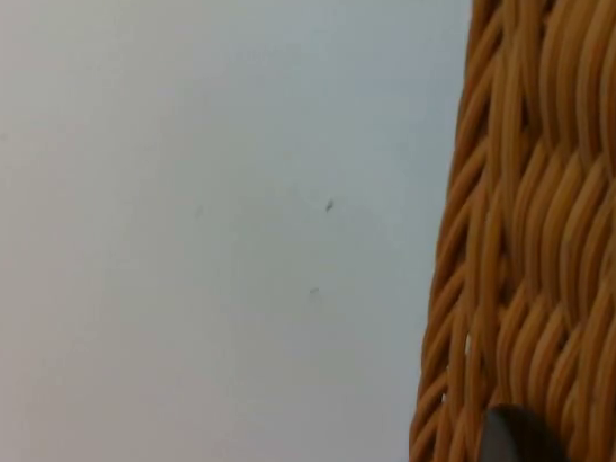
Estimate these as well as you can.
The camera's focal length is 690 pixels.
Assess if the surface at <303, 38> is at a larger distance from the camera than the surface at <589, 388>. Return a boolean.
true
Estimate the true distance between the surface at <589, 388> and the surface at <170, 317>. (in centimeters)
approx. 26.2 cm
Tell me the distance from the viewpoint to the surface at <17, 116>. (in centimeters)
approx. 31.8 cm
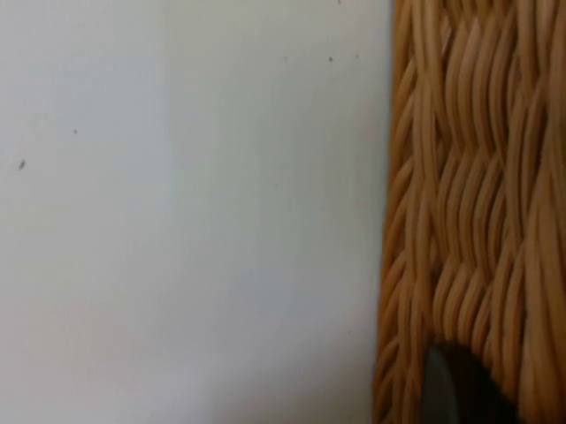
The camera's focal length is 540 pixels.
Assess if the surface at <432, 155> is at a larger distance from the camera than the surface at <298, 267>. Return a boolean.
false
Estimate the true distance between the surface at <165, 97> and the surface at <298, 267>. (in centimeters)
approx. 5.5 cm
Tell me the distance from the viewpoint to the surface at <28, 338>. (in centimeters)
approx. 11.2 cm
